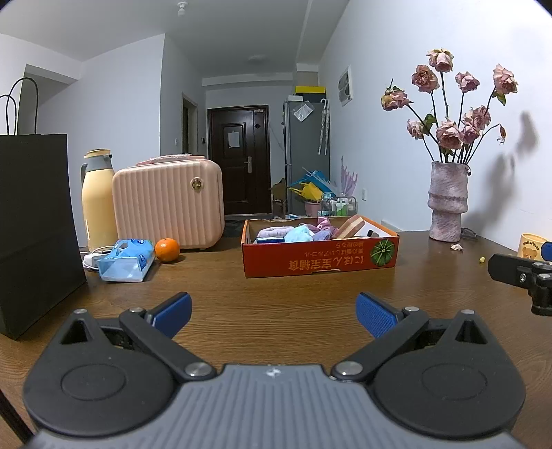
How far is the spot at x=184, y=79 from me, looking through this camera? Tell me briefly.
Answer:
The spot at x=184, y=79 is at a depth of 316.9 cm.
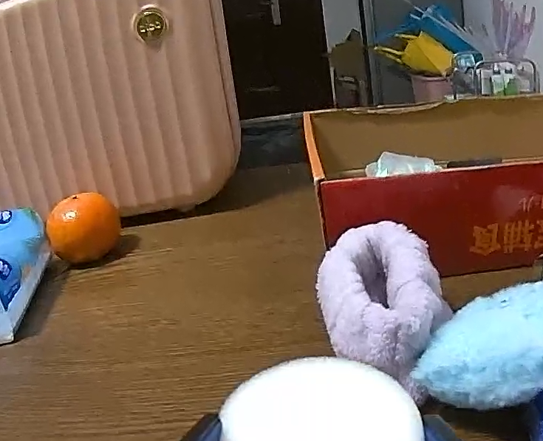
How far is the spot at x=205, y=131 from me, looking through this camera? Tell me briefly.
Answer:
The spot at x=205, y=131 is at a depth of 47.3 cm.
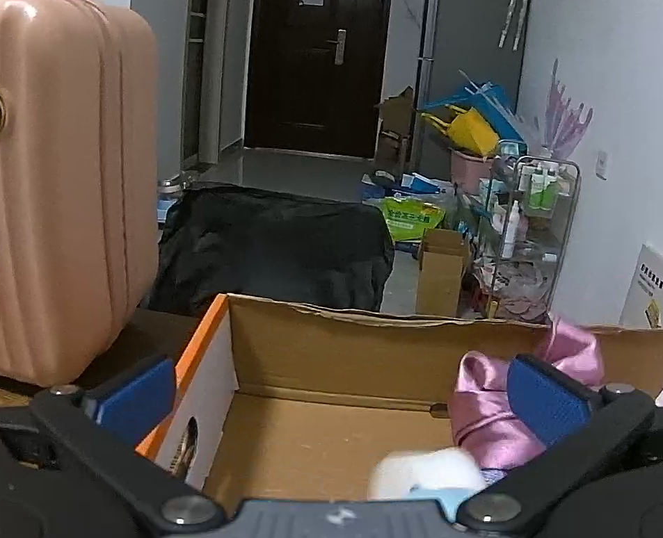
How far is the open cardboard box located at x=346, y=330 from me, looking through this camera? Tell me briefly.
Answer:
The open cardboard box located at x=346, y=330 is at a depth of 30.2 cm.
